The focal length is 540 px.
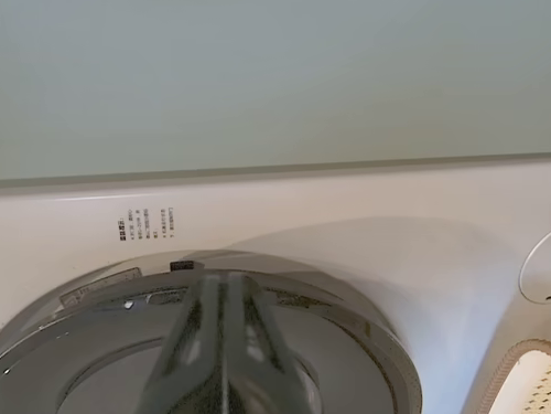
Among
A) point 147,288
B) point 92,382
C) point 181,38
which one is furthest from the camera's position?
point 92,382

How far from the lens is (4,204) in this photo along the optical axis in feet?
1.251

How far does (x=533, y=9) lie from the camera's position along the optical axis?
0.401m

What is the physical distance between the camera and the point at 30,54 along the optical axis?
336mm

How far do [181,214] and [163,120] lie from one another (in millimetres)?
79

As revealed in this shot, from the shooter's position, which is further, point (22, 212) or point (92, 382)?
point (92, 382)

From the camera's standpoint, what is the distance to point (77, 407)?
1.733 ft

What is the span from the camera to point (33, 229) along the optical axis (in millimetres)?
398

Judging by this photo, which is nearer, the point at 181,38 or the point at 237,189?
the point at 181,38

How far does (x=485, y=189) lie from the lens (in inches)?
18.66

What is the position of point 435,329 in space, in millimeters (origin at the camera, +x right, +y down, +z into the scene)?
(161, 125, 558)

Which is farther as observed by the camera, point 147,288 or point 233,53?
point 147,288

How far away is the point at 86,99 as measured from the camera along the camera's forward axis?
1.177ft

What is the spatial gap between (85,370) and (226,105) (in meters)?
0.284

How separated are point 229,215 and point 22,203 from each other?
158 mm

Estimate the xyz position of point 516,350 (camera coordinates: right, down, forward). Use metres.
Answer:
(0.231, 0.139, 0.534)

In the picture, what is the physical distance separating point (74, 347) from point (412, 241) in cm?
31.1

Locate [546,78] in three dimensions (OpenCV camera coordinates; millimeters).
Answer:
(206, -98, 432)

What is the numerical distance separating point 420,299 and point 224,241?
210mm

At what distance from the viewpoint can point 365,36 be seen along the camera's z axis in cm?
38.2

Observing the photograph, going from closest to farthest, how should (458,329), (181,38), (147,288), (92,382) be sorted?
(181,38) < (147,288) < (92,382) < (458,329)

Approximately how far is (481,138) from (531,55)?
7.0 centimetres

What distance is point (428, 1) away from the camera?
14.94 inches
